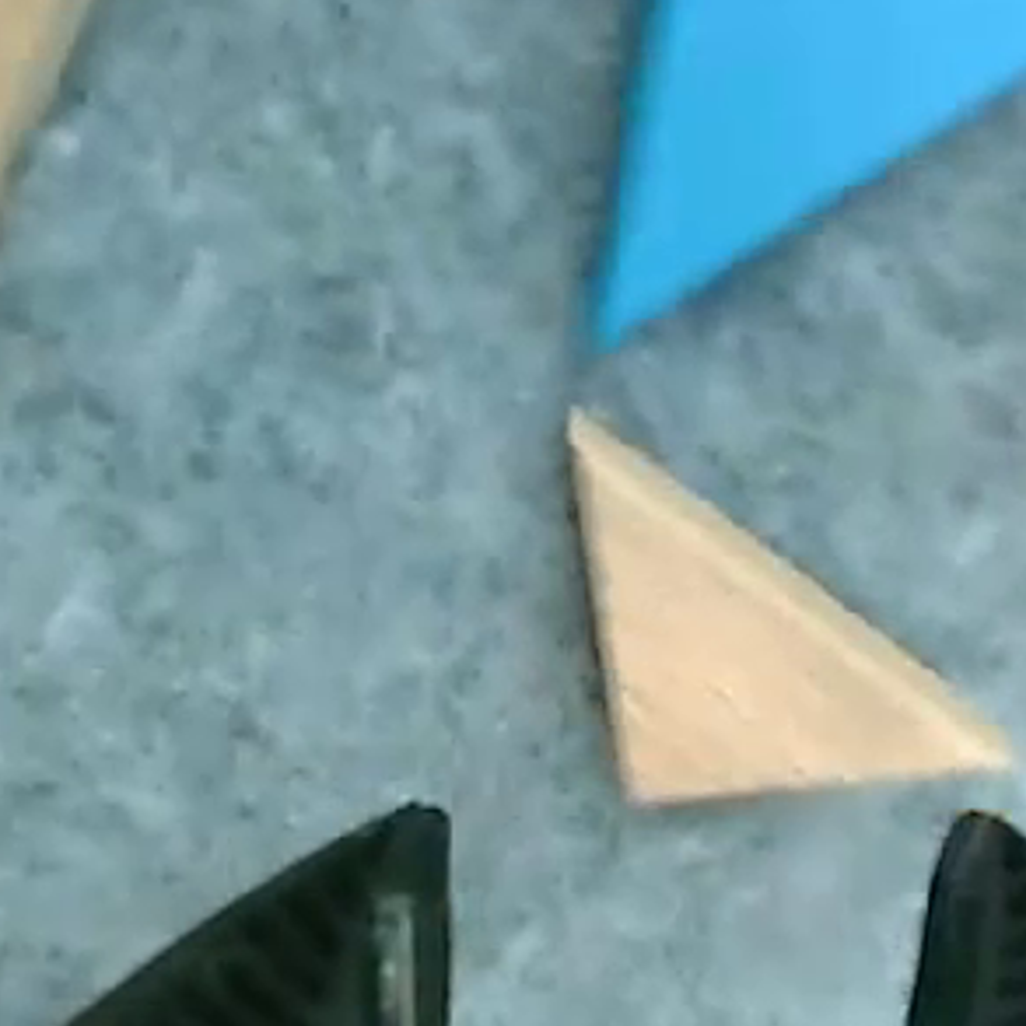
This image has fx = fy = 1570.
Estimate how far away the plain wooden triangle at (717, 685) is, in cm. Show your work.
True size ~ 2.5 cm
Edges: (631, 800), (801, 573)
Size in the image = sqrt((801 - 631)**2 + (800 - 573)**2) = 284 px
Depth = focal length * true size / size in the image = 1570 * 2.5 / 284 = 13.8 cm
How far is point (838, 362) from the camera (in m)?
0.131
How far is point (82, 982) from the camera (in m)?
0.155
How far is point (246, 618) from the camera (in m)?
0.141
